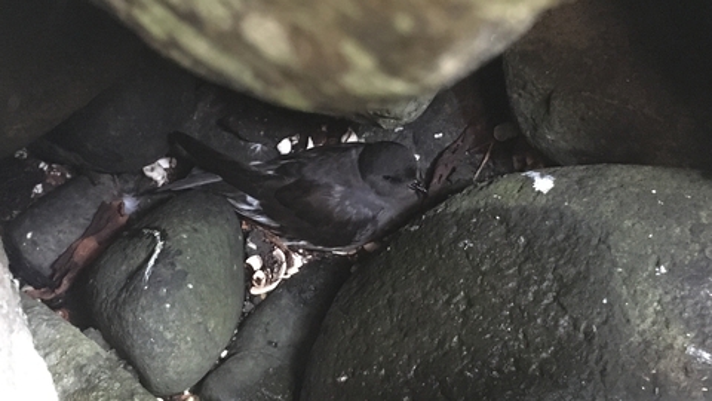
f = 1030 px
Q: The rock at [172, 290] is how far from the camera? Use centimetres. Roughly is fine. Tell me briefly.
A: Measured from the camera, the rock at [172, 290] is 71 centimetres away.
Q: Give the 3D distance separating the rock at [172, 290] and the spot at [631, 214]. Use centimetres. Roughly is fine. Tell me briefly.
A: A string stretched from the rock at [172, 290] to the spot at [631, 214] would measure 31 centimetres.
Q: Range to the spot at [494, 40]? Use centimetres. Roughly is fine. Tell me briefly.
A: In this image, the depth of the spot at [494, 40] is roughly 38 centimetres.
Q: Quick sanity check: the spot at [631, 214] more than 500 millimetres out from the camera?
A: yes
